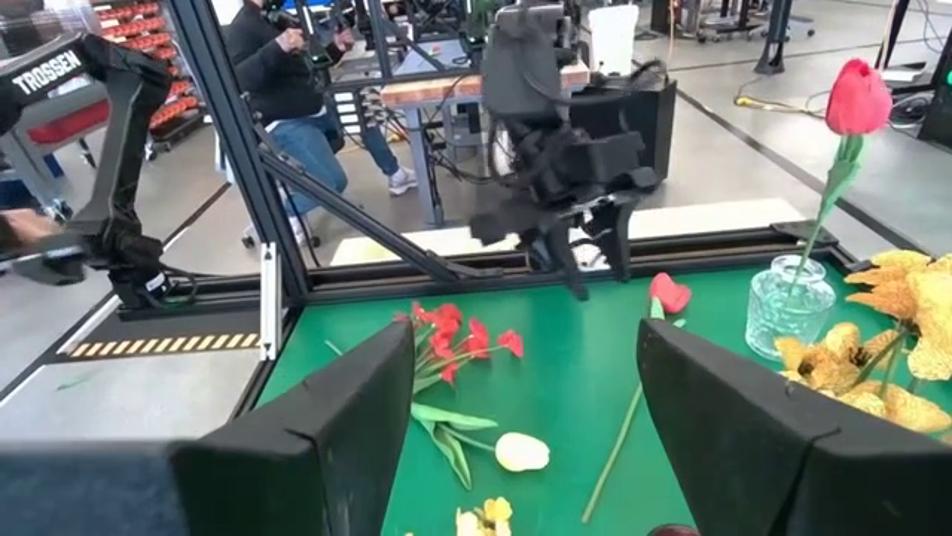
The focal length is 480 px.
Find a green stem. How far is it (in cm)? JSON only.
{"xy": [592, 499], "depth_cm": 40.6}
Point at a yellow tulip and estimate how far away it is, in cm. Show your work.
Location: (521, 448)
Edge pixels: (494, 449), (547, 457)
Apparent size = √((547 - 494)² + (457 - 449)²) = 54 px
Real size ≈ 4.8 cm
Distance from the camera = focal length × real size / apparent size = 480 × 4.8 / 54 = 42.7 cm
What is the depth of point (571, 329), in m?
0.591
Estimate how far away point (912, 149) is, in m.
2.758
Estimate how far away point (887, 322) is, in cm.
53.5
